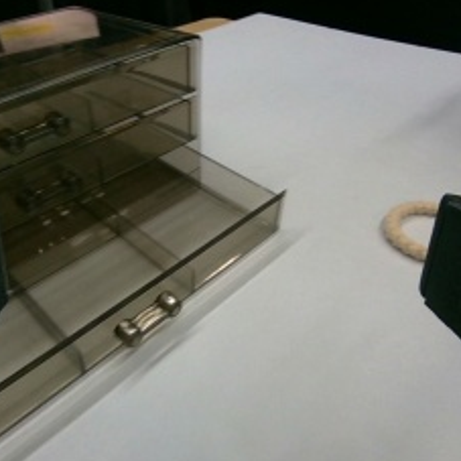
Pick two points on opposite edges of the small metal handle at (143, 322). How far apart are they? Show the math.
Actual size ~ 3.2 cm
Opposite edges: (122, 338), (176, 298)
Apparent size = sqrt((176 - 122)**2 + (338 - 298)**2) = 67 px
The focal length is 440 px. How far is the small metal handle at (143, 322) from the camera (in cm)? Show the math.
Distance from the camera = focal length * actual size / apparent size = 440 * 3.2 / 67 = 21.0 cm
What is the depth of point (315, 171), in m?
0.34
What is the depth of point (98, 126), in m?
0.24
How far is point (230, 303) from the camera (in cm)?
23.5
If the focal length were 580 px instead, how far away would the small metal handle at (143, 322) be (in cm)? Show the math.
Distance from the camera = focal length * actual size / apparent size = 580 * 3.2 / 67 = 27.7 cm
